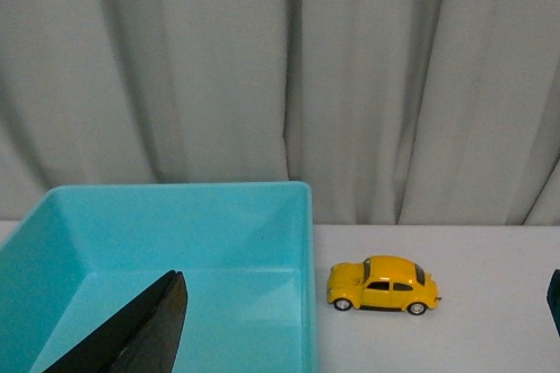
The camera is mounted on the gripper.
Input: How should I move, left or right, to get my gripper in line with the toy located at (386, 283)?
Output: right
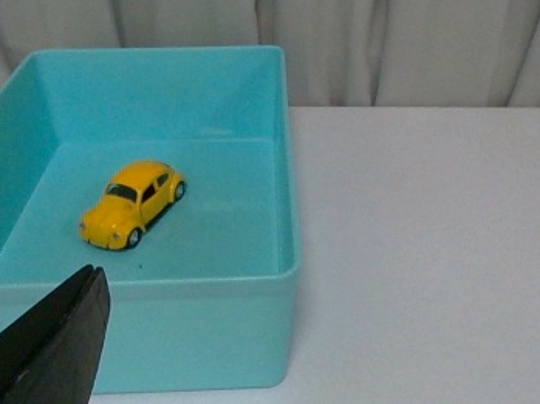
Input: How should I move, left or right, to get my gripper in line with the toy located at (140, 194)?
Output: left
